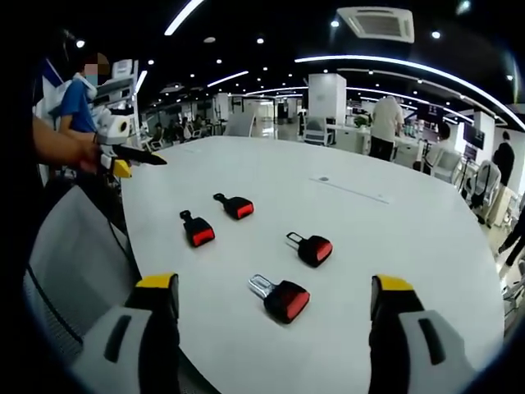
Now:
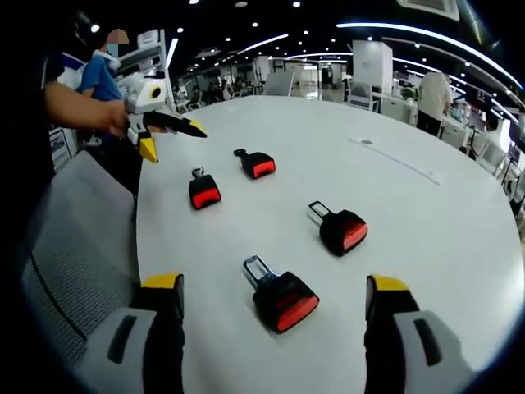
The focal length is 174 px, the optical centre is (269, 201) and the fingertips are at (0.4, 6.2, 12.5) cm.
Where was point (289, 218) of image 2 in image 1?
[272, 246]
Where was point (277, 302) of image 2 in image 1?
[283, 299]
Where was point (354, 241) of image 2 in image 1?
[324, 255]
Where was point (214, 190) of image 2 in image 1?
[210, 229]
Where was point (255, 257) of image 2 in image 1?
[257, 275]
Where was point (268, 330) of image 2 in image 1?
[278, 322]
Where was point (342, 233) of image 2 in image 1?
[315, 252]
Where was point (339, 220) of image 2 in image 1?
[310, 243]
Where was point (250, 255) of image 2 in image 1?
[253, 275]
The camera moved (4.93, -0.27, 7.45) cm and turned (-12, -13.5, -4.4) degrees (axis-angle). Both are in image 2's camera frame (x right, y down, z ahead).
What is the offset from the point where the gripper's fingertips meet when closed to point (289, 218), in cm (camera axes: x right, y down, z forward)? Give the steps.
Same point in image 1: (272, 246)
Lens distortion: small
With the camera's turn undone = (272, 246) rotated by (12, 13.5, 4.4) degrees = (311, 211)
Disparity in x = 311 - 289 = 22 px
Pixels from centre = 311 - 269 = 42 px
Depth = (focal length × move right - pixels from centre × move ahead) / disparity = (174 × 4.93 - 42 × 7.45) / 22 = (857.82 - 312.9) / 22 = 544.92 / 22 = 24.8 cm
Right of the camera = (x - centre x) × depth / focal length = (289 - 269) × 24.8 / 174 = 2.9 cm
Down from the camera = (y - centre y) × depth / focal length = (218 - 201) × 24.8 / 174 = 2.4 cm
From the fingertips = (right, down, depth) - fingertips = (2.9, 2.4, 24.8) - (0.4, 6.2, 12.5) = (2.5, -3.8, 12.3) cm
Would the fingertips close on that exact spot? no
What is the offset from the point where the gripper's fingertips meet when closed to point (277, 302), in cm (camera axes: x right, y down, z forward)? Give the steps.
Same point in image 1: (283, 299)
Lens distortion: large, but it mostly cancels out here
With the camera's turn undone = (283, 299) rotated by (12, 13.5, 4.4) degrees = (317, 261)
Disparity in y = 261 - 302 = -41 px
Pixels from centre = 261 - 201 = 60 px
Depth = (focal length × move down - pixels from centre × move ahead) / disparity = (174 × (-0.27) - 60 × 7.45) / (-41) = (-46.98 - 447) / (-41) = -493.98 / (-41) = 12.0 cm
Right of the camera ≈ 0.6 cm
Down from the camera ≈ 8.0 cm
From the fingertips = (right, down, depth) - fingertips = (0.6, 8.0, 12.0) - (0.4, 6.2, 12.5) = (0.2, 1.8, -0.5) cm
Would the fingertips close on that exact spot? no
